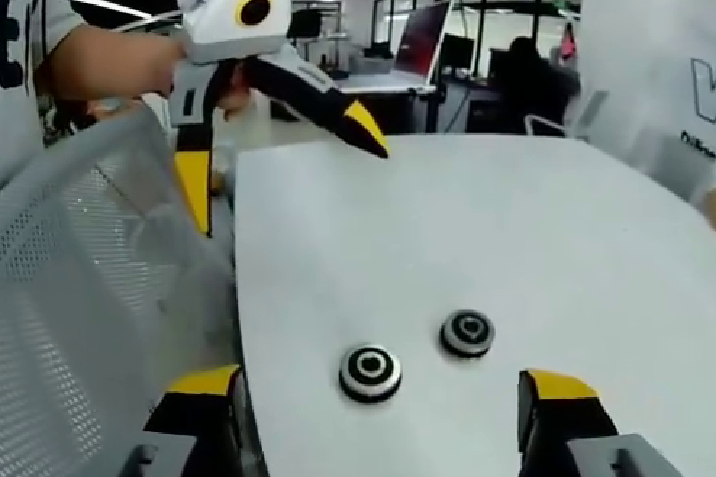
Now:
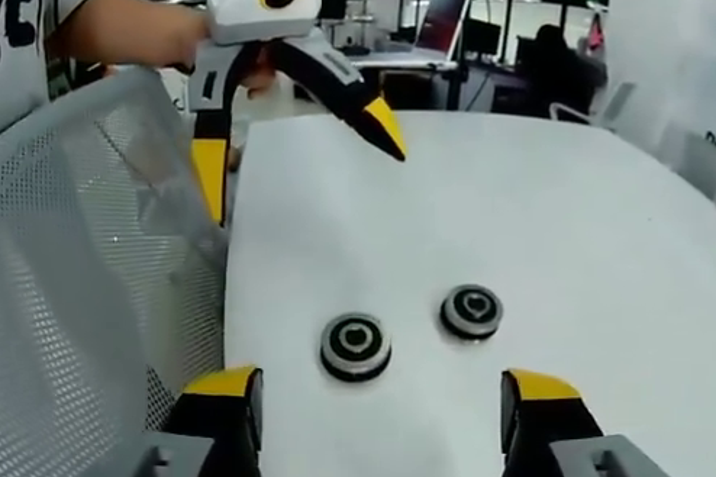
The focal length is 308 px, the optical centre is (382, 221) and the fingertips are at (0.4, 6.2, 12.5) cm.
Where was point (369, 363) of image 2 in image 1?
[384, 386]
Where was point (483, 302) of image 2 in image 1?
[477, 324]
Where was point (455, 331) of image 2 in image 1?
[454, 351]
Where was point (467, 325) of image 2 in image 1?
[464, 345]
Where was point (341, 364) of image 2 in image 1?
[359, 388]
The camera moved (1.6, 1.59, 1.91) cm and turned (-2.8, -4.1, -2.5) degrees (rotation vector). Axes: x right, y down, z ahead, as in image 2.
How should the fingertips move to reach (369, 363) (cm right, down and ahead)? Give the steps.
In image 1: (384, 386)
Lens distortion: noticeable, but triangulation still works here
Corrected for the turn = (384, 386) rotated by (2.8, 4.1, 2.5) degrees = (399, 368)
Shift in x = 399 - 369 = 30 px
Pixels from centre = 399 - 382 = 17 px
Depth = (focal length * move right - pixels from centre * move ahead) / shift = (308 * 1.6 - 17 * 1.91) / 30 = (492.8 - 32.47) / 30 = 460.33 / 30 = 15.3 cm
Right of the camera ~ -0.7 cm
Down from the camera ~ 7.7 cm
From the fingertips = (right, down, depth) - fingertips = (-0.7, 7.7, 15.3) - (0.4, 6.2, 12.5) = (-1.1, 1.5, 2.8) cm
Between the fingers? no
